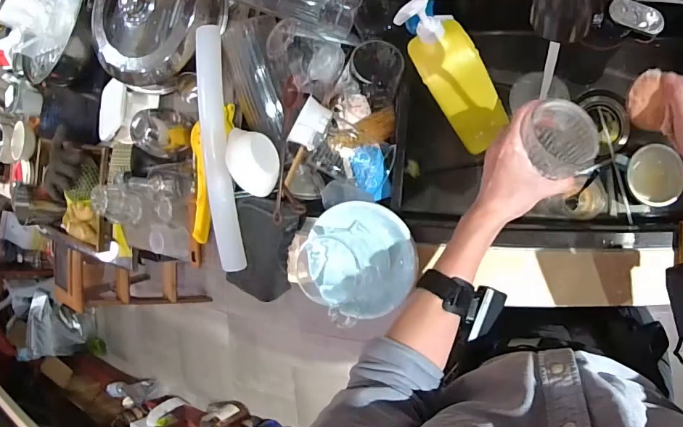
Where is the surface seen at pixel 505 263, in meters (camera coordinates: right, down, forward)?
(0.192, 0.064, 0.508)

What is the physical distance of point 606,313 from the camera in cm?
46.1

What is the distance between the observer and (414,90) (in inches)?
30.83

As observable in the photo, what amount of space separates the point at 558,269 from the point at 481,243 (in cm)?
13.4

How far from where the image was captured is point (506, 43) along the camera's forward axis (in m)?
0.780

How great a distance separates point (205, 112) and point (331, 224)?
0.221m

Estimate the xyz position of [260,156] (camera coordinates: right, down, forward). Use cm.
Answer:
(-10.1, -6.5, 54.3)

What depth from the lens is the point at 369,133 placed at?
621 mm

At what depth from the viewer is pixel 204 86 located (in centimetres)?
55.6

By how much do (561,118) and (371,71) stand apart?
28.1 centimetres

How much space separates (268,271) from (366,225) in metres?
0.157

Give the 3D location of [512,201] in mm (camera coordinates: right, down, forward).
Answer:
(174, -10, 434)

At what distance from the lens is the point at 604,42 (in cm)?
44.9

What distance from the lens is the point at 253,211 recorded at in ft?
1.954

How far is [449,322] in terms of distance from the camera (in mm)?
399

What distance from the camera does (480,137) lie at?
0.625 metres
